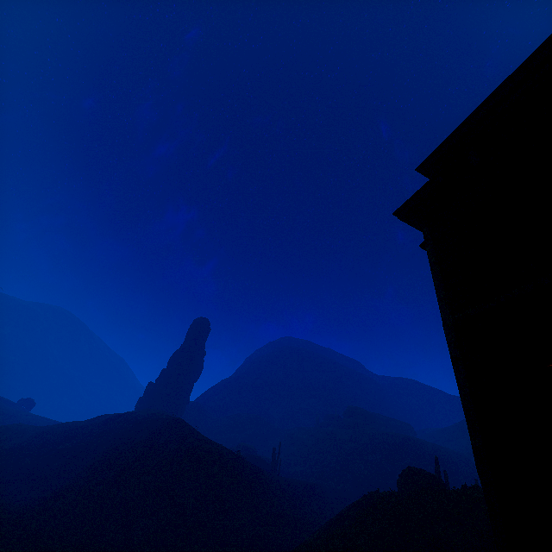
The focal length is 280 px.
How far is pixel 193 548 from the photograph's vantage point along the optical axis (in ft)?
80.8

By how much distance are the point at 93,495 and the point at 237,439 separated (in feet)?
148

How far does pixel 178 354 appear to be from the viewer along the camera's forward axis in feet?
241

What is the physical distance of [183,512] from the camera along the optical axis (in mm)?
27156

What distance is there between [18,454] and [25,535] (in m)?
25.7

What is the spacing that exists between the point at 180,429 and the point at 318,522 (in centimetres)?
2166

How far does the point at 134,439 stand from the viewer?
40.2 meters

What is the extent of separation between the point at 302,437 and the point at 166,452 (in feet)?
119

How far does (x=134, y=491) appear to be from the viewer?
96.1 feet

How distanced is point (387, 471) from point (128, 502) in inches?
1613

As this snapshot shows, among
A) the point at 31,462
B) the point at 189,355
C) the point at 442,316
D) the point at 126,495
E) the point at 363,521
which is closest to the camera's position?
the point at 442,316

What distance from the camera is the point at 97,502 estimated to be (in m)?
28.2

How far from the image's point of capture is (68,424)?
171 feet

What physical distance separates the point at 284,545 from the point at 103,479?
21.0 m

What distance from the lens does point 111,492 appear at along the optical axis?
29.1m

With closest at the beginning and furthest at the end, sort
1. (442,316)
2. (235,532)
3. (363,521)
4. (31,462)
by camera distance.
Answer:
(442,316), (363,521), (235,532), (31,462)

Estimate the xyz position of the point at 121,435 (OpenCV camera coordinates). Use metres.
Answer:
(-24.17, 24.98, 43.09)

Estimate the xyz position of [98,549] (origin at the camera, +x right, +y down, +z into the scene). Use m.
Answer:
(-14.92, 23.05, 23.23)

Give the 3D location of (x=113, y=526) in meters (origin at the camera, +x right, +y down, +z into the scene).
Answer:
(-15.29, 23.56, 25.95)

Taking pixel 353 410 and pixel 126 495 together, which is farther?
pixel 353 410

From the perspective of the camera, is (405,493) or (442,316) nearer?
(442,316)

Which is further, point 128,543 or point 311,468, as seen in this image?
point 311,468

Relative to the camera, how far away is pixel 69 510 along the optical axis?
27.4 metres
